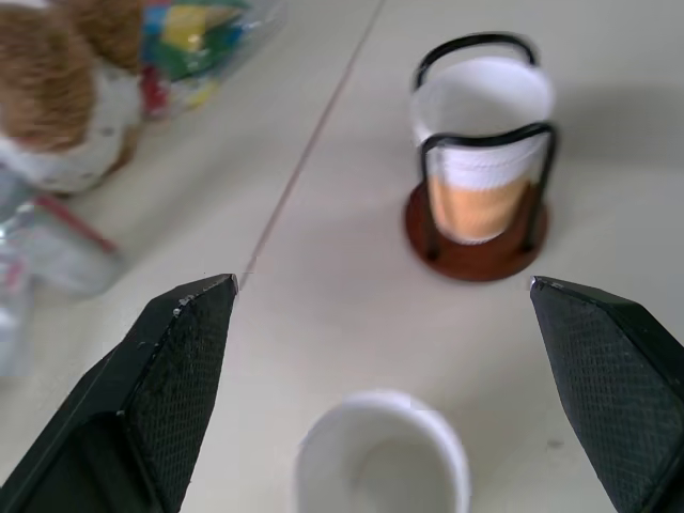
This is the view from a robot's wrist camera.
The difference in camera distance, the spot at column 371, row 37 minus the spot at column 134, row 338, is 36.9 cm.
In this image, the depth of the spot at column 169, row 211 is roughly 36.7 cm.
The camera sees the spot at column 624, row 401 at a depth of 6.8 cm.
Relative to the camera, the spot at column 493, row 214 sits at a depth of 26.1 cm.
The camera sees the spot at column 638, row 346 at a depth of 6.5 cm.
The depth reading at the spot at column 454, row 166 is 22.3 cm.
